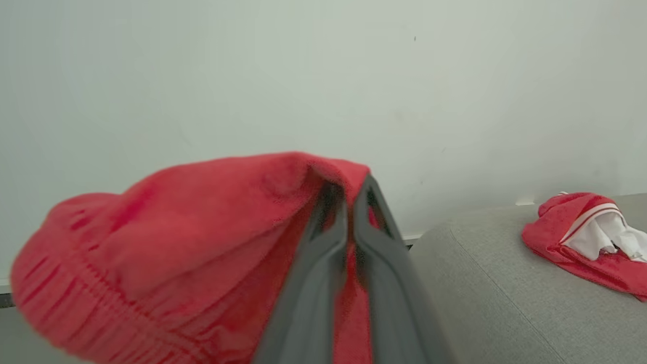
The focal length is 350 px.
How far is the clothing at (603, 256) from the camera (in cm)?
53.3
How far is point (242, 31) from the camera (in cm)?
57.1
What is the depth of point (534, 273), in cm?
54.0
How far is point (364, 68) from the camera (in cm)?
68.7
